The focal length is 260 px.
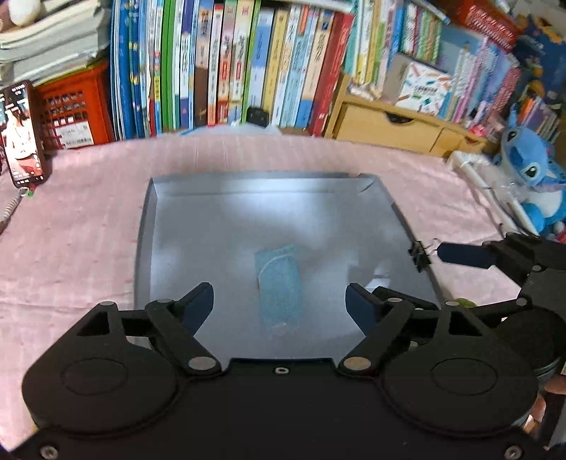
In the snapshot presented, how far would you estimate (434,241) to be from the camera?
12.92 inches

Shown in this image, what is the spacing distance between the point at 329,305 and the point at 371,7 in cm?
45.3

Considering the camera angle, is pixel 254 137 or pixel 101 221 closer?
pixel 101 221

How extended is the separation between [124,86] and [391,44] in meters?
0.448

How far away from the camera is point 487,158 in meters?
0.486

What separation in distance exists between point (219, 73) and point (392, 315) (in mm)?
397

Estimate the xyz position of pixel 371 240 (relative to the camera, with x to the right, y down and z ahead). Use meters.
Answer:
(0.107, 0.021, 0.303)

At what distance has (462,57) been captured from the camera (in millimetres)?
339

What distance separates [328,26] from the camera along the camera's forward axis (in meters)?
0.316

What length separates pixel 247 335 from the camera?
212 millimetres

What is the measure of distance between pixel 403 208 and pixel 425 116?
0.714ft

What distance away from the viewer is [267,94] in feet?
1.344

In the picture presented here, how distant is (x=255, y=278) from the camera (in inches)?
9.74

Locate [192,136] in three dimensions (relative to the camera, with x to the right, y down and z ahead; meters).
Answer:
(-0.140, -0.136, 0.383)

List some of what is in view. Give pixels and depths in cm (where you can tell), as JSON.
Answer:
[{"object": "pink cloth", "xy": [71, 241], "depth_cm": 22.5}, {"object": "blue plush toy", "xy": [531, 166]}, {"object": "grey tray", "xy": [184, 248], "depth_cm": 25.2}, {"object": "black binder clip", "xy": [419, 252], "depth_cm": 26.6}, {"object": "folded blue face mask", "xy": [279, 283], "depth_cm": 24.7}, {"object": "phone", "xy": [23, 134]}]

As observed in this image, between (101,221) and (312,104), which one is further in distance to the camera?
(312,104)

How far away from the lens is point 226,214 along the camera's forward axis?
0.288 meters

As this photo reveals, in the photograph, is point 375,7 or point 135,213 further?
point 375,7
